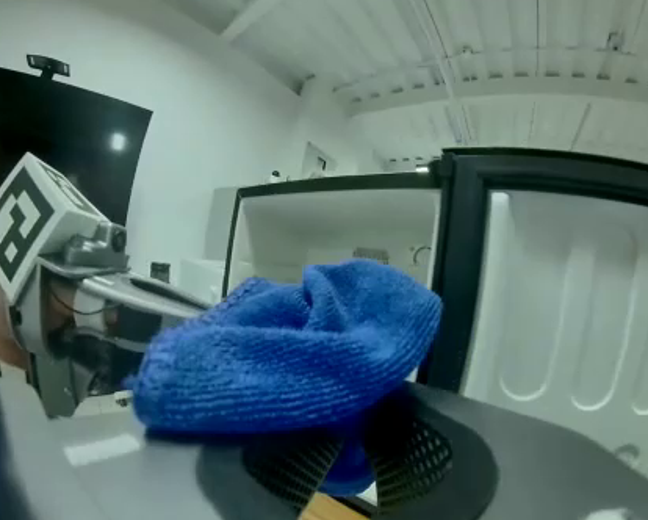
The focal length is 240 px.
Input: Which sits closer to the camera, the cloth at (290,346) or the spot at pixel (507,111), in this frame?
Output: The cloth at (290,346)
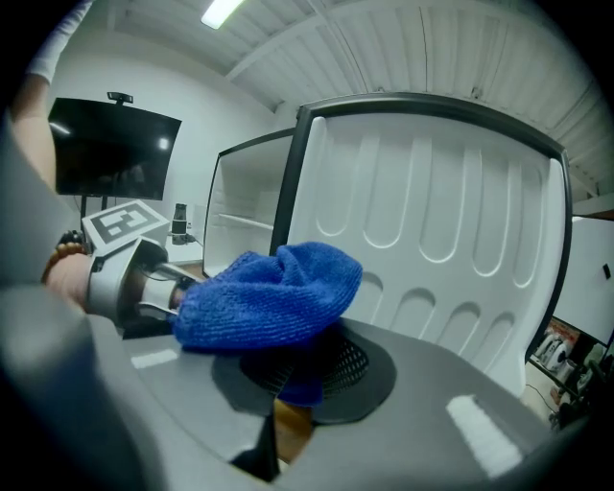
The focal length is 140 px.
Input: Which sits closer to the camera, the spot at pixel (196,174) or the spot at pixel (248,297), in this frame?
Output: The spot at pixel (248,297)
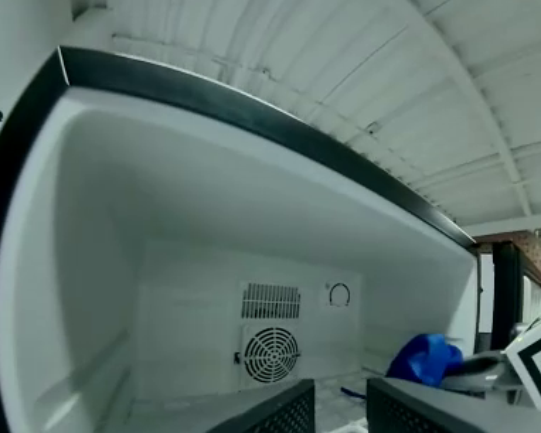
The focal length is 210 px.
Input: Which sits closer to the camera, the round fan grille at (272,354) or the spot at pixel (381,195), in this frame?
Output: The spot at pixel (381,195)
